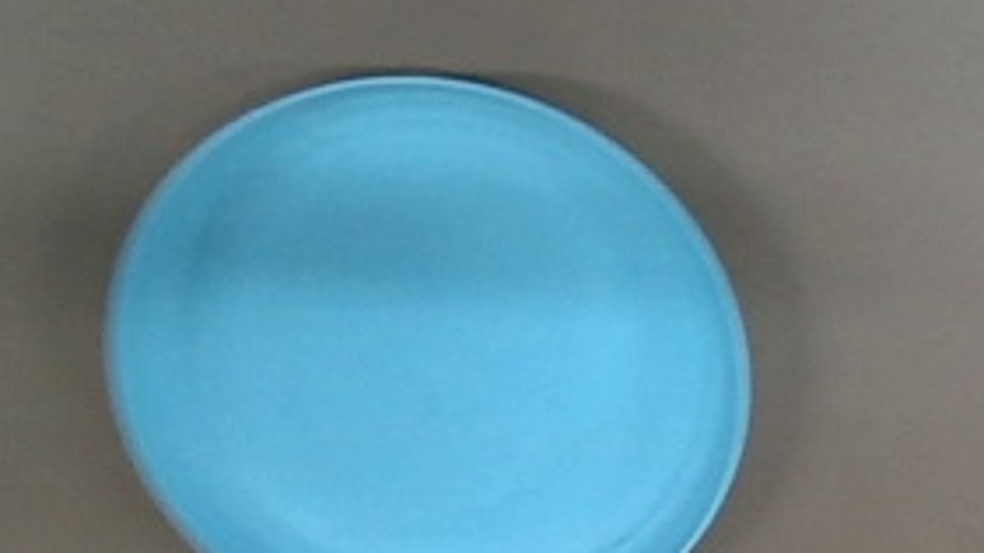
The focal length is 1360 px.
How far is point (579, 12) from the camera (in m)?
0.398
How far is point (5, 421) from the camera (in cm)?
46.3
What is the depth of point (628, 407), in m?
0.446
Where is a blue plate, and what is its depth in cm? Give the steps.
Position in the image: (428, 383)
Opposite edges: (110, 365), (747, 365)
Apparent size = 747 - 110 = 637 px
True size ≈ 20.6 cm
Depth = focal length × true size / apparent size = 1360 × 20.6 / 637 = 44.0 cm
